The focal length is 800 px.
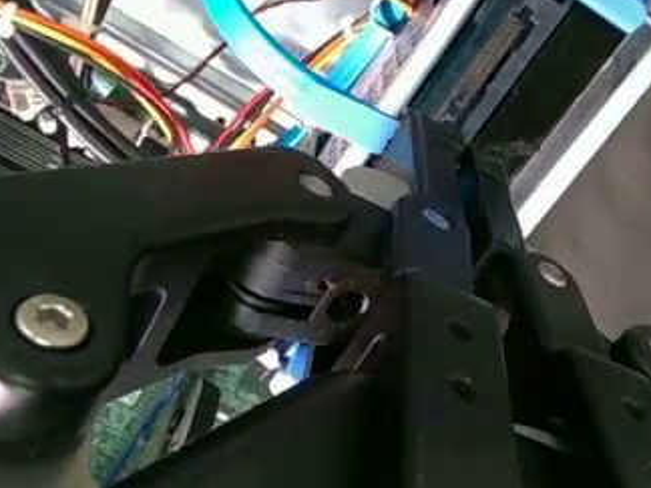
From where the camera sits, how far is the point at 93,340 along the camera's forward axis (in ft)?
0.240

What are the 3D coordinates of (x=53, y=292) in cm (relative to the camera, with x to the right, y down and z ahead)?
(-2.5, 0.4, 7.6)

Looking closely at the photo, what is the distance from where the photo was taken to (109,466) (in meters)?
0.395

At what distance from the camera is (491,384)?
85mm

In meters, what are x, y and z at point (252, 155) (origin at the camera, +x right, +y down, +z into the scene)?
(-0.010, -0.012, 0.111)

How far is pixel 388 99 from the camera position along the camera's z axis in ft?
0.566

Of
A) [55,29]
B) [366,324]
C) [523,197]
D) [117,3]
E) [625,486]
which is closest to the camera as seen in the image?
[625,486]

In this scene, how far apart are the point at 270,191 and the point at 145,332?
0.024 m

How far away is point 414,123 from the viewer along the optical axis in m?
0.147

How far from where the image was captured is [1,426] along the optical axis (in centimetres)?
7.0

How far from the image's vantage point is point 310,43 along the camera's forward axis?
313 millimetres

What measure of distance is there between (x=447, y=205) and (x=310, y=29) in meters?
0.205

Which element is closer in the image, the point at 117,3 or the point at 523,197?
the point at 523,197

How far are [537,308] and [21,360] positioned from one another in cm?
6.9

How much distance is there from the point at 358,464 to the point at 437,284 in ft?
0.096

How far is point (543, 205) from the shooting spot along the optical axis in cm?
17.3

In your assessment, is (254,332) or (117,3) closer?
(254,332)

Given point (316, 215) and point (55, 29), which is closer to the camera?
point (316, 215)

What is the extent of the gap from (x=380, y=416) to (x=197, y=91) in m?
0.259

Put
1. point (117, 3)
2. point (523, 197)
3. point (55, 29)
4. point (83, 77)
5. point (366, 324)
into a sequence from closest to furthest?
point (366, 324), point (523, 197), point (55, 29), point (83, 77), point (117, 3)

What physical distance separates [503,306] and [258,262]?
0.124 ft

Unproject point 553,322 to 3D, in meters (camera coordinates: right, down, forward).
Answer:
(0.031, 0.011, 0.108)

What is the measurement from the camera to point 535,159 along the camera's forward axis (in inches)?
6.68
